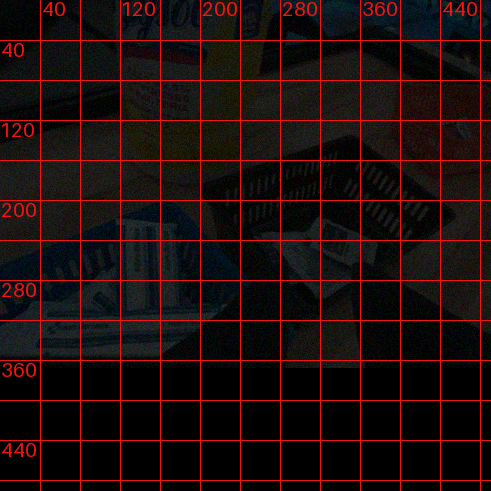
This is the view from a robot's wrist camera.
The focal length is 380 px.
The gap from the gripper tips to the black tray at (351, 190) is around ten inches.
